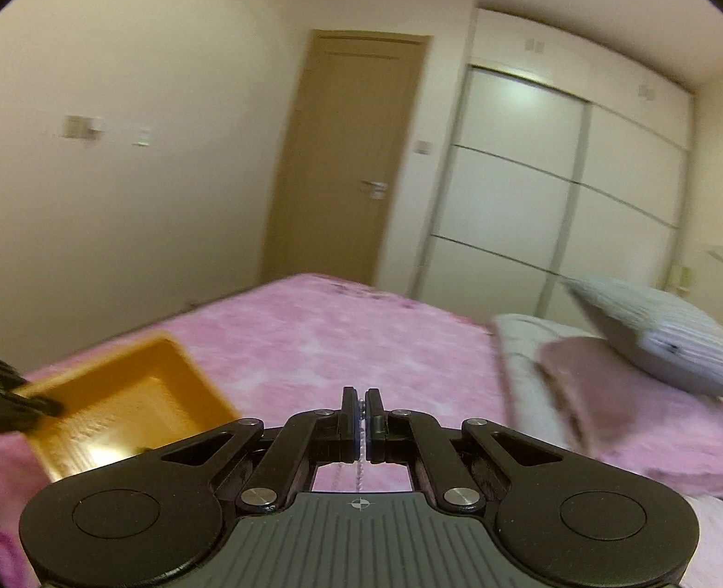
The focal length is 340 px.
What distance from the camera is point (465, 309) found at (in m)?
2.22

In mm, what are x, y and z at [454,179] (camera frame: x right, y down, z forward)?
(596, -738, 2078)

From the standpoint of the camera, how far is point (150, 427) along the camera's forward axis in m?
0.36

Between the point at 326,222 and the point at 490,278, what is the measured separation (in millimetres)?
1161

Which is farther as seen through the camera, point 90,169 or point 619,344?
point 90,169

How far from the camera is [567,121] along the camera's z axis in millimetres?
1778

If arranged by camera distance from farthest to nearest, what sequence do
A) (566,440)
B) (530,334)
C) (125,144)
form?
(125,144) > (530,334) > (566,440)

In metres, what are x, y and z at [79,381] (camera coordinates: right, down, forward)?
(-0.321, 0.094, 0.285)

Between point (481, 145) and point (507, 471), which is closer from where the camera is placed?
point (507, 471)

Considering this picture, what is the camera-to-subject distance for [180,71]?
1225mm

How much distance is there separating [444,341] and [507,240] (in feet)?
4.28

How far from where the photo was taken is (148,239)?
145.3cm

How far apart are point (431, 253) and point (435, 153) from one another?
2.162 ft

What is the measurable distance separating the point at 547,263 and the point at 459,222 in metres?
0.64

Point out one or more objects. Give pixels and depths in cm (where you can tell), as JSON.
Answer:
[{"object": "tray", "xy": [129, 401], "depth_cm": 36.5}, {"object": "thin chain", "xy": [359, 471]}]

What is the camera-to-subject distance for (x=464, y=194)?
2078 millimetres

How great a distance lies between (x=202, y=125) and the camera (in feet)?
4.97

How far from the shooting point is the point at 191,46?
120.9 centimetres
